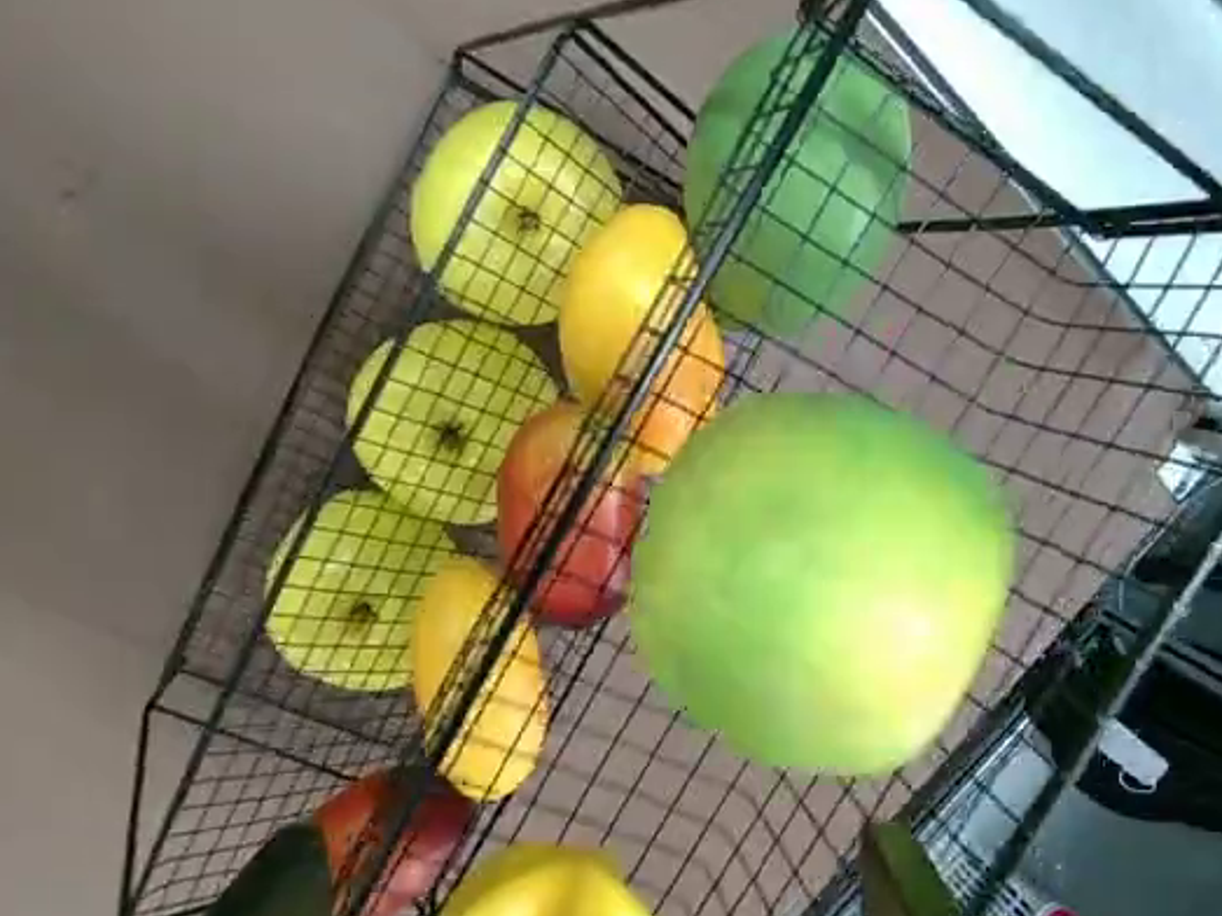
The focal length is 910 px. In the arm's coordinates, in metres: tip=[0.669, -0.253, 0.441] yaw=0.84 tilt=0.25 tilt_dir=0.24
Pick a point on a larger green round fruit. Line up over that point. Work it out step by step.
Larger green round fruit: at (811, 573)
Where the gripper would land: (522, 514)
Offset right in the image ≈ 0.053 m
Offset up in the image ≈ 0.028 m, after correcting for the viewing angle (in raw pixels, the point is below the landing spot)
Image right, in the arm's axes = (cos(yaw), sin(yaw)) = (cos(0.84), sin(0.84)) = (0.667, 0.745)
Image up, in the arm's axes = (-sin(yaw), cos(yaw)) = (-0.745, 0.667)
Move = offset right × image right + offset up × image up = 0.053 × (0.667, 0.745) + 0.028 × (-0.745, 0.667) = (0.014, 0.058) m
Goal = tip + move = (0.669, -0.253) + (0.014, 0.058) = (0.683, -0.195) m
Length of the move = √(0.014² + 0.058²) = 0.060 m
Lined up to begin with (within 0.02 m)? 0.060 ≥ 0.02, so no
